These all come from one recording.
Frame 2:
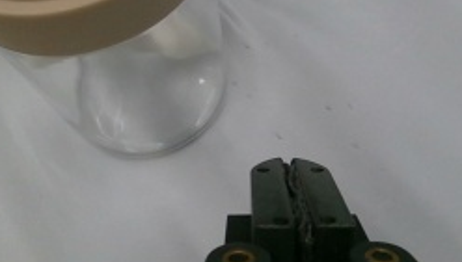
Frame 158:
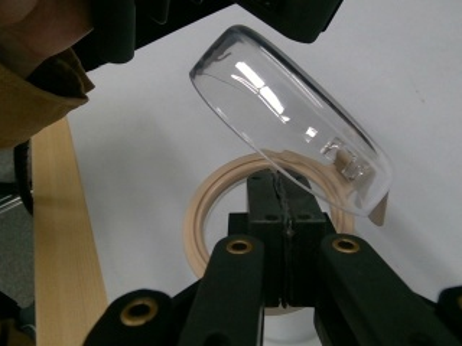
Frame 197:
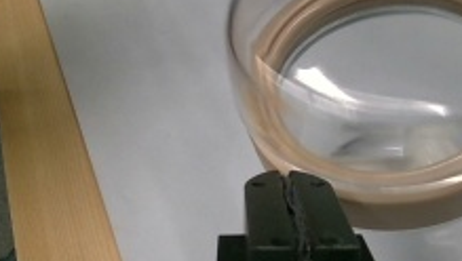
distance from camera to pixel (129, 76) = 0.288 meters
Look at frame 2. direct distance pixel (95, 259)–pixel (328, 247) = 0.125 meters
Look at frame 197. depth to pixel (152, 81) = 0.280 meters
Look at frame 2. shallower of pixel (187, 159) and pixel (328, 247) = pixel (328, 247)
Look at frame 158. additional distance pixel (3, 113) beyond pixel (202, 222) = 0.042 meters
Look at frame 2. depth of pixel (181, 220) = 0.171 meters
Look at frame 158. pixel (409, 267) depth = 0.198 meters
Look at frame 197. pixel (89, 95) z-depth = 0.290 meters
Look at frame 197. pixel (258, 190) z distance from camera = 0.101 meters
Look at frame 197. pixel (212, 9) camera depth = 0.299 meters
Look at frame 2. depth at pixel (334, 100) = 0.190 meters
